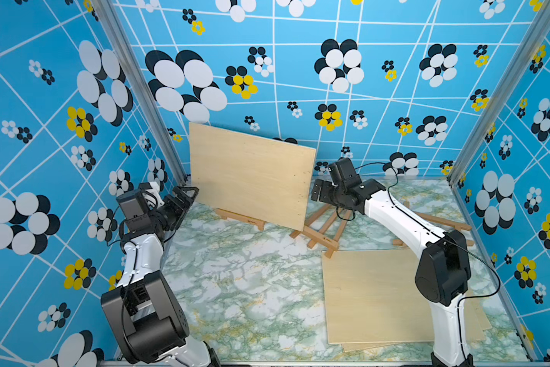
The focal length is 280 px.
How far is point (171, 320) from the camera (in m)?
0.460
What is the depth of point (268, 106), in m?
1.012
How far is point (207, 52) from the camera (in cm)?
87.9
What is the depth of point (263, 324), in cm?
84.9
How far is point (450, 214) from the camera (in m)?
1.105
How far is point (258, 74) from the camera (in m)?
0.929
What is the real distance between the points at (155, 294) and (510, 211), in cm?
105.2
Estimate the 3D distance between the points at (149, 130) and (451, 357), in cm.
113.4
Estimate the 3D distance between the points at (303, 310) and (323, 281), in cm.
10.8
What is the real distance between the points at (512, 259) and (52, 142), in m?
1.326
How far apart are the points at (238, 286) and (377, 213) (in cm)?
53.4
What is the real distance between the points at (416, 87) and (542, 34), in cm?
33.9
